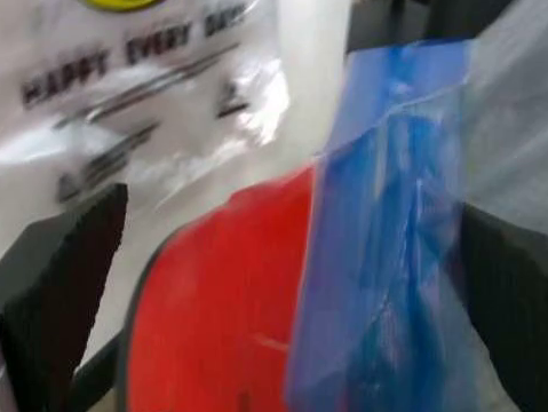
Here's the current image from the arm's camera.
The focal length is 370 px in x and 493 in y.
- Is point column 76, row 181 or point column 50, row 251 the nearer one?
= point column 50, row 251
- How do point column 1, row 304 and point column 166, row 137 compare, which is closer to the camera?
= point column 1, row 304
